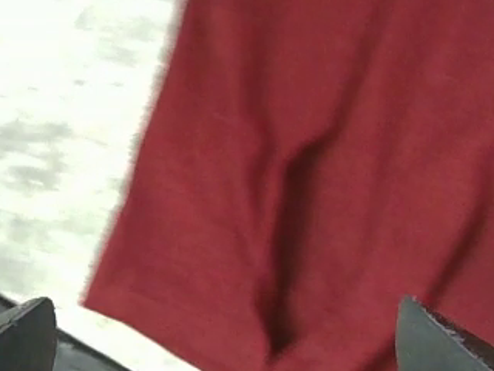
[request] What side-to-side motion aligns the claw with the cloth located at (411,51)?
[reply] Roughly 8.5 cm right for the cloth located at (411,51).
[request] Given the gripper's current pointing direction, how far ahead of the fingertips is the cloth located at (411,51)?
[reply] Around 17.8 cm forward.
